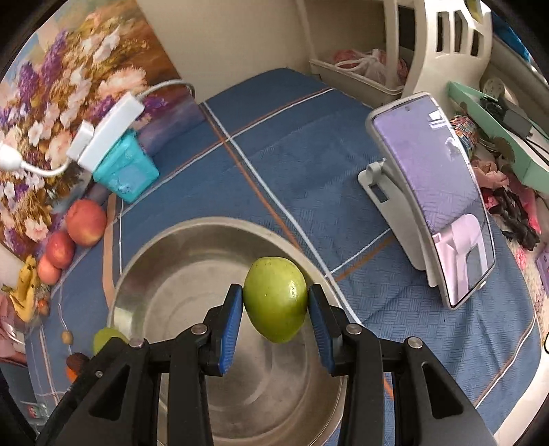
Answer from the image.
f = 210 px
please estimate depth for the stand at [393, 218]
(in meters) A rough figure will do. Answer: 0.16 meters from the camera.
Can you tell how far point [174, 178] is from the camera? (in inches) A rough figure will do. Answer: It's roughly 10 inches from the lens.
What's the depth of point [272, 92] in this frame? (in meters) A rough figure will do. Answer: The depth is 0.29 meters.
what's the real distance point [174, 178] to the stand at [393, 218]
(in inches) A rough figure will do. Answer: roughly 10 inches
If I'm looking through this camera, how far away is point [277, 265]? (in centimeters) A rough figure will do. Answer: 12 centimeters.
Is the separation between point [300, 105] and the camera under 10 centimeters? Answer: no
